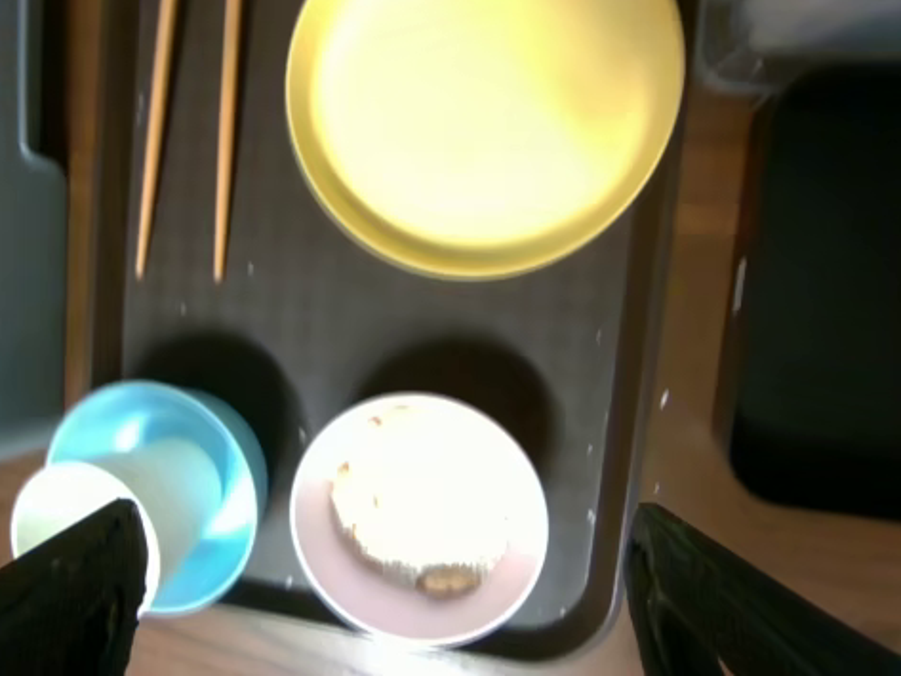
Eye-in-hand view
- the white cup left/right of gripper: Left.
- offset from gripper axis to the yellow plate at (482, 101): 5.0cm to the right, 4.7cm up.
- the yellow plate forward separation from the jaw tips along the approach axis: 25.3cm.
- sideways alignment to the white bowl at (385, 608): 0.3cm to the right.
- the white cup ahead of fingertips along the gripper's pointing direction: 16.6cm.
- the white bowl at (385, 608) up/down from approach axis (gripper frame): 18.0cm down.
